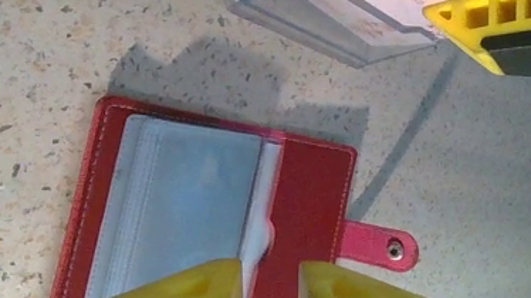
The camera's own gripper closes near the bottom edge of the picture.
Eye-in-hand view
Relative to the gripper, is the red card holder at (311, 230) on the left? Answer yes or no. no
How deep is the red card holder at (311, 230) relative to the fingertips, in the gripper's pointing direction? 149 millimetres along the approach axis.
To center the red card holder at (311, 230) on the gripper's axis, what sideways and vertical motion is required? It's 21 millimetres to the right and 119 millimetres down.
